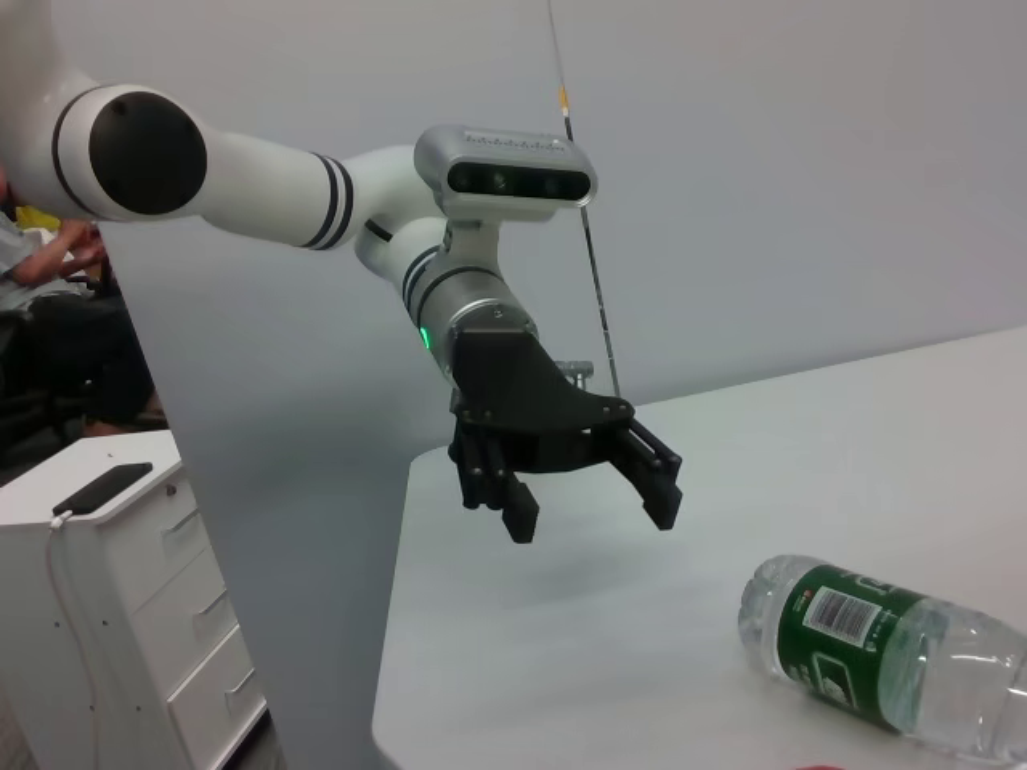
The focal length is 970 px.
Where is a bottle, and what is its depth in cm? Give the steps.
Pixel: (925, 666)
Edge pixels: (870, 721), (912, 593)
Size in pixels = sqrt((912 - 870)**2 + (721 - 593)**2) = 135 px
Real size ~ 6.0 cm
Depth = focal length * real size / size in pixels = 970 * 6.0 / 135 = 43.1 cm
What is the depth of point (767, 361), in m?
0.896
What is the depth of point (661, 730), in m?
0.478
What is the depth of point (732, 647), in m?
0.529
